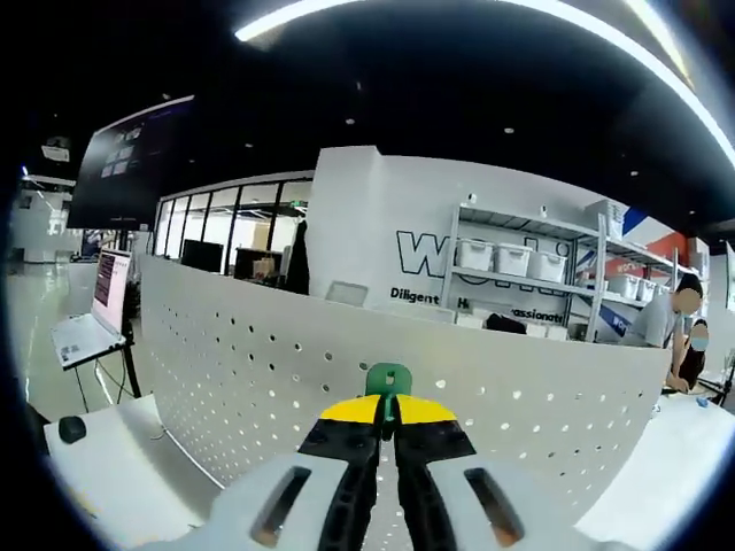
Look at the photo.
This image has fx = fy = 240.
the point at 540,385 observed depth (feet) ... 0.4
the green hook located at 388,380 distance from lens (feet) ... 0.4
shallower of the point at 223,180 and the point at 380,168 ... point at 380,168
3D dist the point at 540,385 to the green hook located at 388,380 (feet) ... 0.3
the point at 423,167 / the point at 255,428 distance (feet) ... 9.5
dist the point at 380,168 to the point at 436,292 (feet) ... 5.3
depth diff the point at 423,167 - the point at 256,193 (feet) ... -3.9
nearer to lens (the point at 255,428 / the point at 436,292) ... point at 255,428
